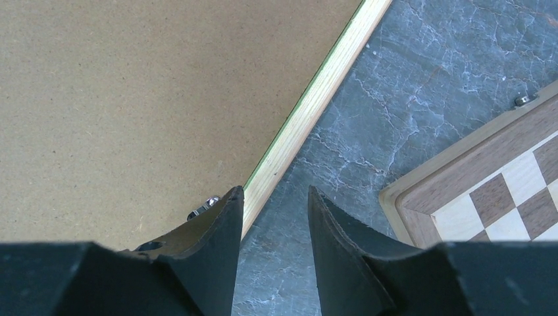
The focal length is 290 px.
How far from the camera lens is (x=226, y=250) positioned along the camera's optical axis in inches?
3.84

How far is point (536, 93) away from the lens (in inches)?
9.19

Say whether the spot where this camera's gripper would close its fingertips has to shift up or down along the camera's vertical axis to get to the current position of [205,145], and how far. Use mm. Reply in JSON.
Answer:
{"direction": "up", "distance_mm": 26}

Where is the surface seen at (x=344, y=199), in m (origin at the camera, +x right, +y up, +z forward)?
(0.049, -0.030, 0.208)

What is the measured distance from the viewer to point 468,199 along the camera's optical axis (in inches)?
7.82

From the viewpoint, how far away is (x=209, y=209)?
0.107 metres

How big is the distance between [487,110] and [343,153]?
12.8 centimetres

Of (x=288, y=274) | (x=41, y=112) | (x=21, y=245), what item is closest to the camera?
(x=21, y=245)

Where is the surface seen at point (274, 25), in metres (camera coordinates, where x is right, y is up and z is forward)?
(-0.002, 0.086, 0.182)

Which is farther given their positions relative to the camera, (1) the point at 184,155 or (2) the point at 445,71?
(2) the point at 445,71

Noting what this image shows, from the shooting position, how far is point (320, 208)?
0.108m

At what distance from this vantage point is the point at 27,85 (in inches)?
6.18

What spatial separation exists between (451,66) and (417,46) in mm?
33

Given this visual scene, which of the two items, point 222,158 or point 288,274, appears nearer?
point 222,158

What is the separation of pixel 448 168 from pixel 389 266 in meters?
0.181

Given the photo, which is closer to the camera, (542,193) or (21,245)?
(21,245)

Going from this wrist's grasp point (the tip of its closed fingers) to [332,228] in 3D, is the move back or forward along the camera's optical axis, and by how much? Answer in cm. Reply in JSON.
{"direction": "back", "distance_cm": 6.1}

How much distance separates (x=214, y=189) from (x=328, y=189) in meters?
0.080

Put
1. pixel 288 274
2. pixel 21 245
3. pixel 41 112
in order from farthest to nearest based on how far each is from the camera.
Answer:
pixel 288 274 > pixel 41 112 > pixel 21 245

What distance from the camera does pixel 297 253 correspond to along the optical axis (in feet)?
0.668

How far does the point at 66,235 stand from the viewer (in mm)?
168

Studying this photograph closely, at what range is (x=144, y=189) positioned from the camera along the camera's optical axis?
17.4cm

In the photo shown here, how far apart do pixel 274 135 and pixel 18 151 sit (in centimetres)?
14.7

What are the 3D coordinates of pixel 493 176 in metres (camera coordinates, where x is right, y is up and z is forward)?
(0.154, -0.012, 0.201)

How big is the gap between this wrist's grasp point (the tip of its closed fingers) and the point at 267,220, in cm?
5.5

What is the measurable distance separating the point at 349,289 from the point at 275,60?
6.04 inches

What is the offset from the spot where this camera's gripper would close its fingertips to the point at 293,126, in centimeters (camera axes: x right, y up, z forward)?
(1.1, 3.8, 3.1)
